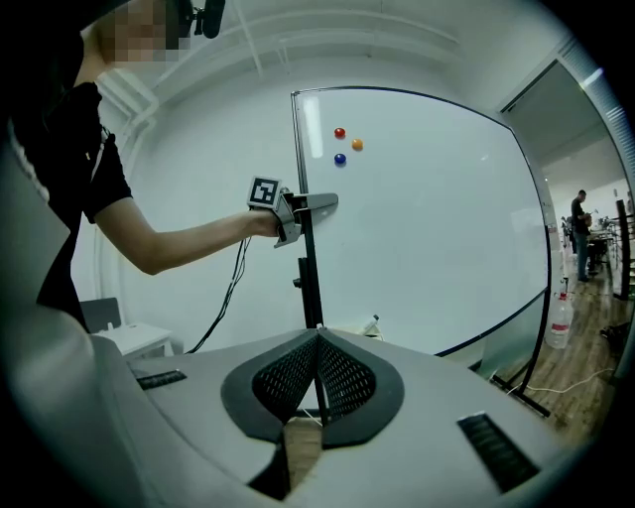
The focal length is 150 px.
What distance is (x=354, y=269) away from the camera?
0.335 metres

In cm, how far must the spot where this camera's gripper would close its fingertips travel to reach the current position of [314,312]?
23.3

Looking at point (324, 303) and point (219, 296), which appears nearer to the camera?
point (324, 303)

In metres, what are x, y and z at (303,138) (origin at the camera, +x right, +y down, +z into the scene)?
(-0.042, -0.320, 0.353)

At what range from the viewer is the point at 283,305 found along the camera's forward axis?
792 millimetres

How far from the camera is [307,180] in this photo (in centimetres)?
34.7

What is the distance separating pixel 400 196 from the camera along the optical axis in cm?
34.4

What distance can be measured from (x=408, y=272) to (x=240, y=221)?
40.0 cm

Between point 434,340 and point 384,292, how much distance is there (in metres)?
0.222

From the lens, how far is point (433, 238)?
1.106 ft

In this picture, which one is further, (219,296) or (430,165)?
(219,296)

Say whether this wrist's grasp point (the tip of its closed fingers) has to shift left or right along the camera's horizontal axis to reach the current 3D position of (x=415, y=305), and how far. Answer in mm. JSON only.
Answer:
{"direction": "right", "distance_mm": 249}

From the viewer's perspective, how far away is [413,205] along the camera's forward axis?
34.3 centimetres

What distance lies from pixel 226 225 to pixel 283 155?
0.801 meters

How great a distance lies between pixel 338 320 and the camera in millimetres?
329

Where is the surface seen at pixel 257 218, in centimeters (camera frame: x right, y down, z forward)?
(-12.7, -7.4, 29.7)

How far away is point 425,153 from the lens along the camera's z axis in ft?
1.150

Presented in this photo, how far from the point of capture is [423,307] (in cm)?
32.6

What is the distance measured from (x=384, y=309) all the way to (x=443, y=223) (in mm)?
284

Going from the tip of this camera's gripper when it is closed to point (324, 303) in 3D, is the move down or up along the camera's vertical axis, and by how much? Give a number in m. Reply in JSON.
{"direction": "down", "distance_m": 0.058}

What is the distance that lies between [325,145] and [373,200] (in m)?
0.199

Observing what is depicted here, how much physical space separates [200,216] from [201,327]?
768 millimetres

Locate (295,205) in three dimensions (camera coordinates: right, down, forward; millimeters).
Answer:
(-50, -104, 313)

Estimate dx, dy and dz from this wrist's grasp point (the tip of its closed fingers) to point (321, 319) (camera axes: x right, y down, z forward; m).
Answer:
(0.016, 0.098, 0.222)
